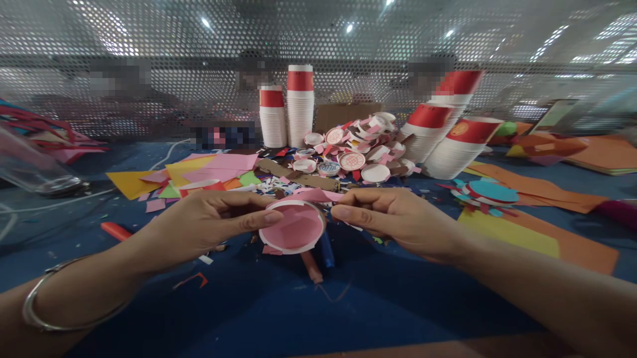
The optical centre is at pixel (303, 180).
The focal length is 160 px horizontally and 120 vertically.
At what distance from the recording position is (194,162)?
37.0 cm

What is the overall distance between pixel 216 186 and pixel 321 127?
36.7cm

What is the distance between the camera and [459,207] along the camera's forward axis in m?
0.280

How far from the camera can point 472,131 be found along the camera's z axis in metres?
0.282

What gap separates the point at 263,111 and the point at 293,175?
25.1 cm

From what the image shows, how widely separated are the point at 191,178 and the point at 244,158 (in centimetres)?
12.6

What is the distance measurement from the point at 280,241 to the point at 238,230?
2.19 inches

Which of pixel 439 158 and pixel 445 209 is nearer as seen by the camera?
pixel 445 209

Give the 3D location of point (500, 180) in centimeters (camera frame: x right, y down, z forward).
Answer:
(44.0, 0.0, 35.9)

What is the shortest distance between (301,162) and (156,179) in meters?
0.303

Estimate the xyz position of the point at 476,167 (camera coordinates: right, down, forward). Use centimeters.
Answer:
(43.5, -4.4, 40.4)

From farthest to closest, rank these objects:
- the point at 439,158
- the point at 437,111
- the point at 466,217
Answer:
the point at 439,158 > the point at 437,111 > the point at 466,217

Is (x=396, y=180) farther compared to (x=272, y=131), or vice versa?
(x=272, y=131)

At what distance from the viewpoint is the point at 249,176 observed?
1.137ft

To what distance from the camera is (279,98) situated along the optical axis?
40.0 centimetres

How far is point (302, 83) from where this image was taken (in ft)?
1.190

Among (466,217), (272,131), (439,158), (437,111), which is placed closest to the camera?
(466,217)

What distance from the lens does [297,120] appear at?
16.87 inches

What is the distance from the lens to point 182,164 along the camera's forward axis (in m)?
0.360

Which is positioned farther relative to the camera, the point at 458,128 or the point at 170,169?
the point at 170,169

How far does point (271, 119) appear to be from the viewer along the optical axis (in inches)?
16.77

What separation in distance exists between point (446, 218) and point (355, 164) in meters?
0.218

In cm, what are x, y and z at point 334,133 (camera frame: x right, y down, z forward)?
(7.5, -14.9, 38.1)
